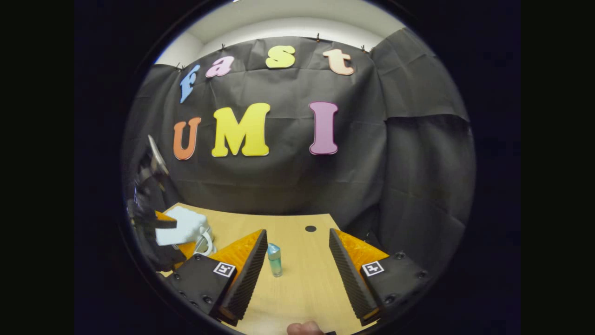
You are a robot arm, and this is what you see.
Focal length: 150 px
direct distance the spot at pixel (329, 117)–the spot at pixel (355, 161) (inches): 11.6
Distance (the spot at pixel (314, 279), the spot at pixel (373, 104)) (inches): 38.5
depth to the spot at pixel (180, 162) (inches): 28.9
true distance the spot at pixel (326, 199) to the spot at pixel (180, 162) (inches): 35.6
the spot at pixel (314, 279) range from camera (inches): 14.2
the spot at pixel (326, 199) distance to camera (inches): 31.3
